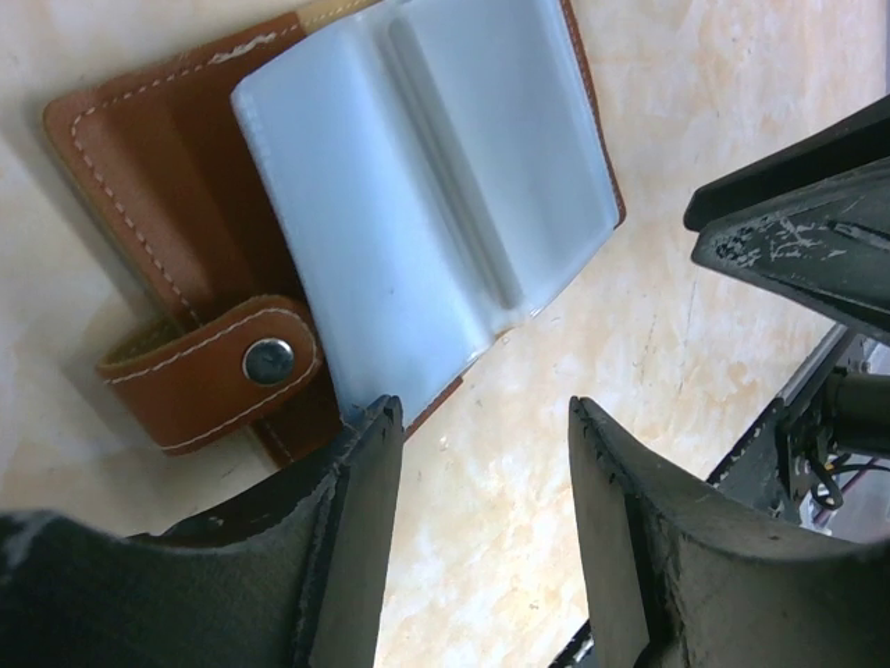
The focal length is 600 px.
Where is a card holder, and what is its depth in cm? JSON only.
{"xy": [142, 131], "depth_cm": 11.2}
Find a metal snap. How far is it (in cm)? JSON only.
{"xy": [270, 358], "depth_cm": 12.0}
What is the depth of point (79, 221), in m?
0.110
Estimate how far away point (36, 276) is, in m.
0.106
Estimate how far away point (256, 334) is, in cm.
11.8
